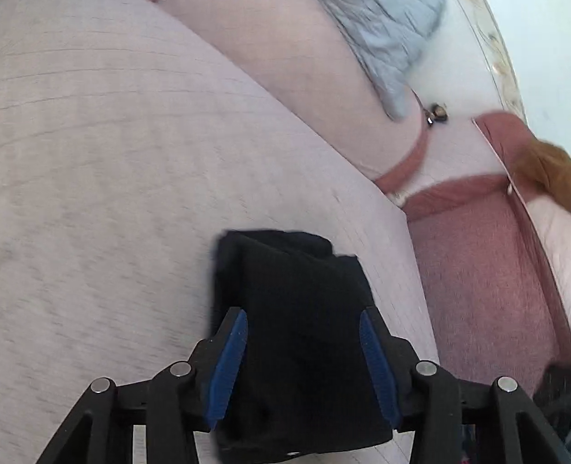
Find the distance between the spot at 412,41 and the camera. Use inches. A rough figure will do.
around 16 inches
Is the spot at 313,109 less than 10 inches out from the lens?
nope
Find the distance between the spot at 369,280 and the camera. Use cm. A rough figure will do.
around 42 centimetres
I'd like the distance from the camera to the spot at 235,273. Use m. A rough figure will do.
around 0.19 metres
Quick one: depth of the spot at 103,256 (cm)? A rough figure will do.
around 15 centimetres
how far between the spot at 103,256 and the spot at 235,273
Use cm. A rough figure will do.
around 9 centimetres
